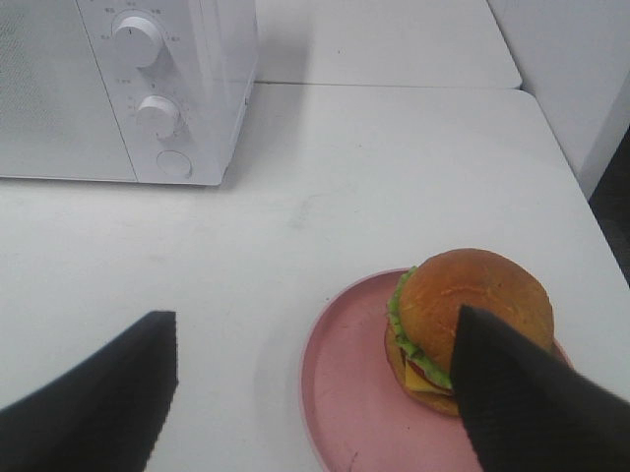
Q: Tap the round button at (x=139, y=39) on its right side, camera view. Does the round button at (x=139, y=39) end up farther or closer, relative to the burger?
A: farther
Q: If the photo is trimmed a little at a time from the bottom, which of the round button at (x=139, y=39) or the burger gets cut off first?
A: the burger
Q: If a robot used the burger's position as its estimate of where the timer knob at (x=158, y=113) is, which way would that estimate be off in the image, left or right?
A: right
